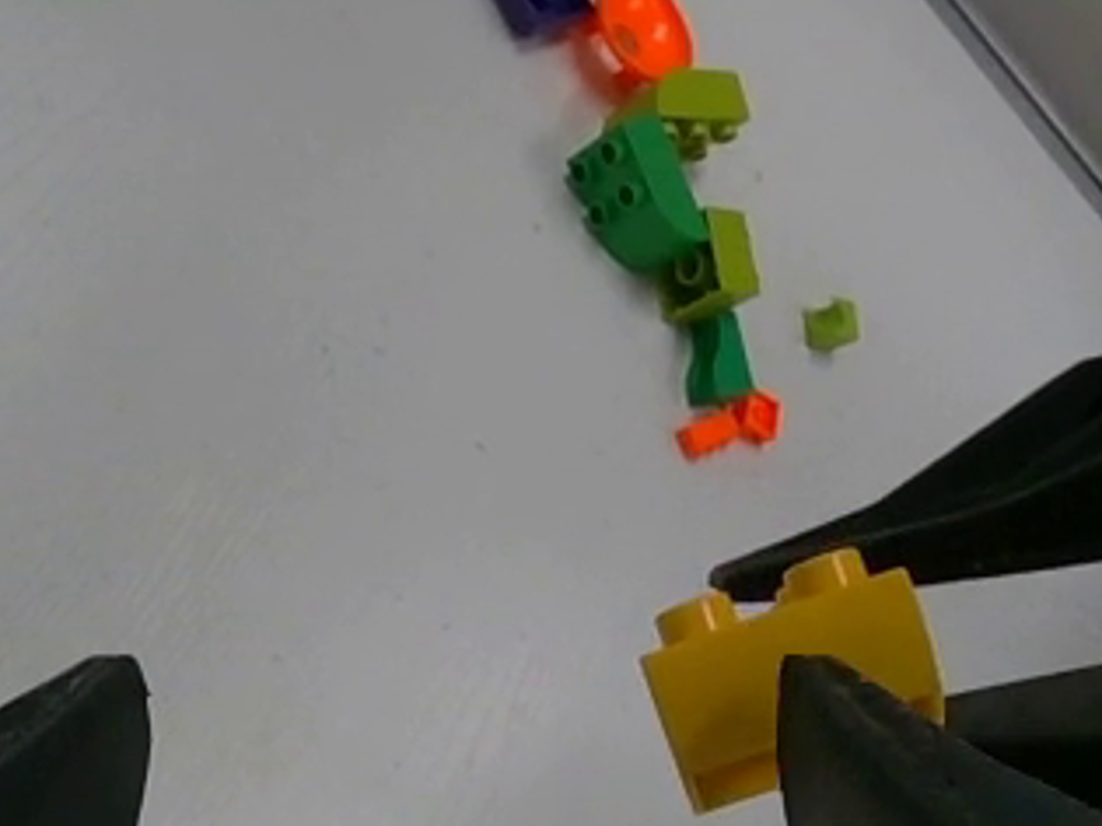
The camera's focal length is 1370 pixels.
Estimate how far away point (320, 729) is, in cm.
37.9
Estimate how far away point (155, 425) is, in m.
0.371
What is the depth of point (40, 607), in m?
0.342
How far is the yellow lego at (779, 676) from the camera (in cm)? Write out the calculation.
Physical size ≈ 3.1 cm
Endpoints: (663, 719), (926, 623)
Size in the image = √((926 - 663)² + (719 - 623)²) = 280 px
Distance = focal length × physical size / size in the image = 1370 × 3.1 / 280 = 15.2 cm
